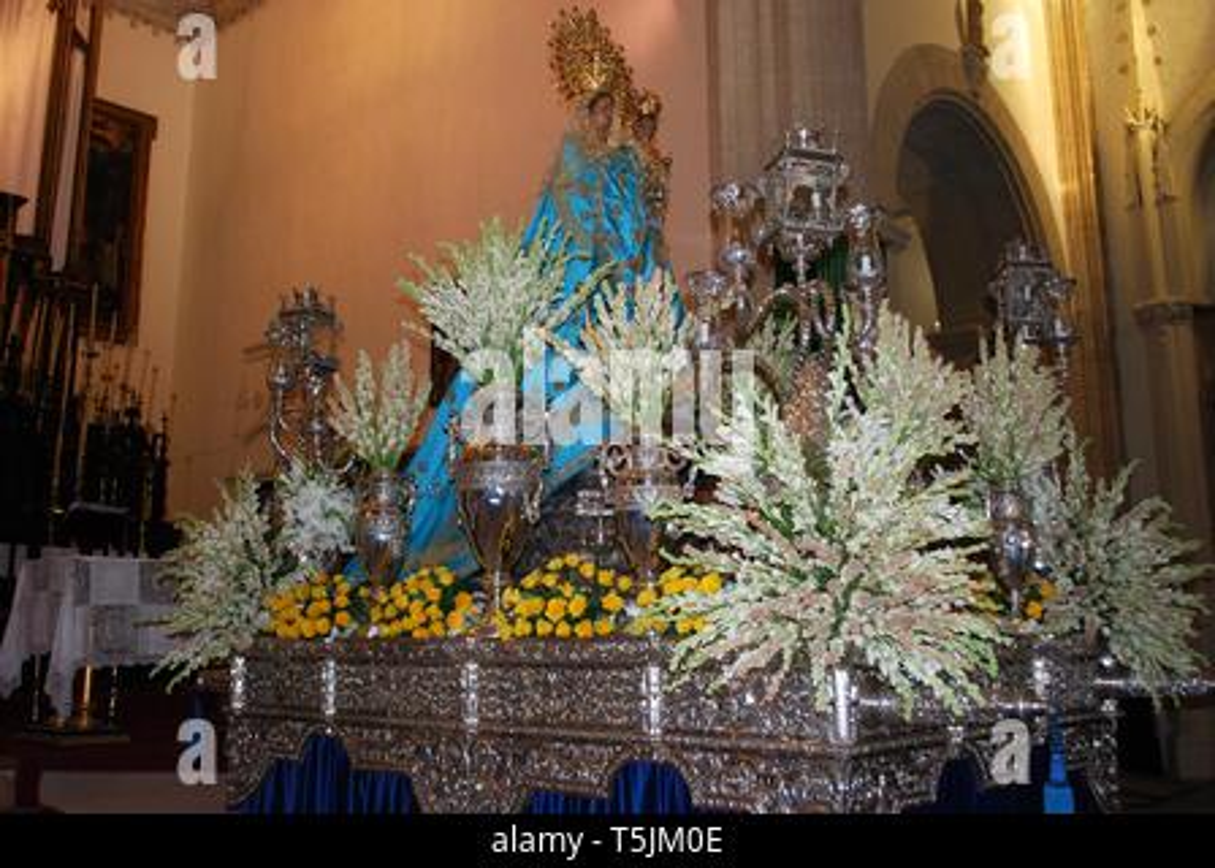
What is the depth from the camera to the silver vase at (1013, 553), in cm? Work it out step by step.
Edges: (1007, 489), (1020, 616)
Real size parallel to the image plane ≈ 36.5 cm
Size in pixels = √((1020 - 1007)² + (616 - 489)²) = 128 px
Focal length ≈ 1150 px
Depth = focal length · real size / size in pixels = 1150 · 36.5 / 128 = 327.9 cm
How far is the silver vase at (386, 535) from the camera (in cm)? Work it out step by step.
Edges: (387, 471), (377, 585)
Real size parallel to the image plane ≈ 38.5 cm
Size in pixels = √((387 - 377)² + (585 - 471)²) = 114 px
Depth = focal length · real size / size in pixels = 1150 · 38.5 / 114 = 388.4 cm
